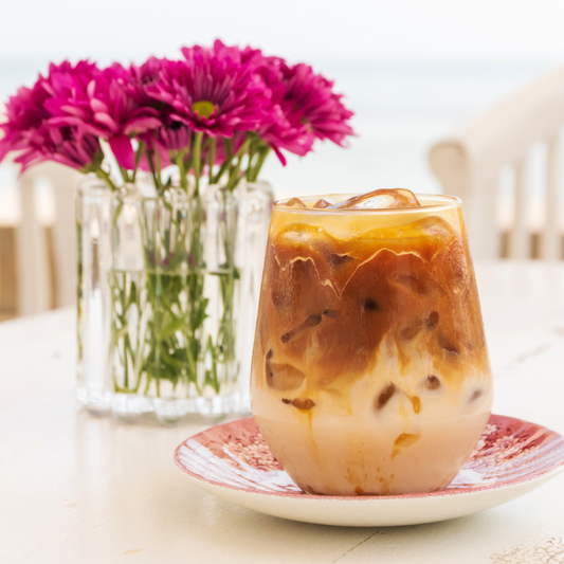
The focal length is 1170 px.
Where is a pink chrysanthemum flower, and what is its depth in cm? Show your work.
Location: (213, 92)
Opposite edges: (161, 76), (267, 108)
Apparent size = √((267 − 161)² + (108 − 76)²) = 111 px
True size ≈ 4.8 cm
Distance from the camera = focal length × true size ÷ apparent size = 1170 × 4.8 ÷ 111 = 50.6 cm
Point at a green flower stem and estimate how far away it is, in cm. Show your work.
Location: (197, 160)
Opposite edges: (196, 195), (199, 131)
Apparent size = √((199 − 196)² + (195 − 131)²) = 64 px
True size ≈ 2.8 cm
Distance from the camera = focal length × true size ÷ apparent size = 1170 × 2.8 ÷ 64 = 51.2 cm
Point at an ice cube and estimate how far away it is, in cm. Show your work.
Location: (380, 200)
Opposite edges: (329, 206), (415, 197)
Apparent size = √((415 − 329)² + (206 − 197)²) = 86 px
True size ≈ 3.0 cm
Distance from the camera = focal length × true size ÷ apparent size = 1170 × 3.0 ÷ 86 = 40.8 cm
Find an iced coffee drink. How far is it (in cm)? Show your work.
Location: (370, 344)
Opposite edges: (364, 196), (375, 494)
Apparent size = √((375 − 364)² + (494 − 196)²) = 298 px
True size ≈ 10.2 cm
Distance from the camera = focal length × true size ÷ apparent size = 1170 × 10.2 ÷ 298 = 40.0 cm
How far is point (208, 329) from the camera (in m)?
0.534
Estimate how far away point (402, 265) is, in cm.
39.2
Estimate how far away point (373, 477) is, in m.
0.402
